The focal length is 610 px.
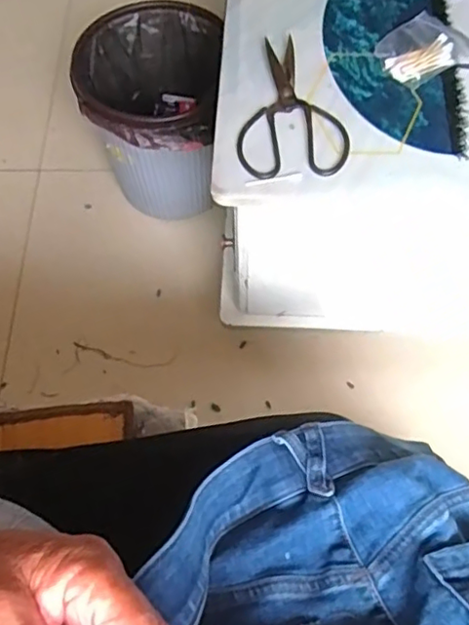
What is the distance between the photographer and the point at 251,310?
88.5 cm

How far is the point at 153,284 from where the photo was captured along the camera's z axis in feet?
3.413

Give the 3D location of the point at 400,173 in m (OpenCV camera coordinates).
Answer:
(0.174, -0.146, 0.639)

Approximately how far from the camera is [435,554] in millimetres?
381

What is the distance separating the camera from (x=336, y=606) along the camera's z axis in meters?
0.372

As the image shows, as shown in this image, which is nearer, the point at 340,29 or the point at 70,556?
the point at 70,556

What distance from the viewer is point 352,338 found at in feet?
3.081

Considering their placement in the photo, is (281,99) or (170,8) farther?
(170,8)

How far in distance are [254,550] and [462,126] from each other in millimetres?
513

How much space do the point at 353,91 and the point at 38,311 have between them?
0.612 m

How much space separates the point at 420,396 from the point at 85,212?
660 millimetres

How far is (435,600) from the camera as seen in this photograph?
0.358 metres

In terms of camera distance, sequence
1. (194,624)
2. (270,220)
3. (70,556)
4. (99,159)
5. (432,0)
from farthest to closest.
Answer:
(99,159) > (432,0) > (270,220) > (194,624) > (70,556)

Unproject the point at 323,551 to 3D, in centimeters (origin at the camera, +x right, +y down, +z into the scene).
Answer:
(5.9, 15.9, 39.6)

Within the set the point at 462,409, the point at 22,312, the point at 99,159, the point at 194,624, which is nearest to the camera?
the point at 194,624

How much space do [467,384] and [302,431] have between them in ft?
1.863

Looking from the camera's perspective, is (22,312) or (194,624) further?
(22,312)

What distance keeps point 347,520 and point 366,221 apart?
0.384 m

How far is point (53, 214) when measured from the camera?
3.576 feet

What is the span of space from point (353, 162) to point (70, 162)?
67.3 centimetres

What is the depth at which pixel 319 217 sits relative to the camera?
2.212 ft

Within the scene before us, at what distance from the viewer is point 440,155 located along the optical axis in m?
0.649

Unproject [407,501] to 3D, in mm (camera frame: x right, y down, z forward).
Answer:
(119, 130, 409)
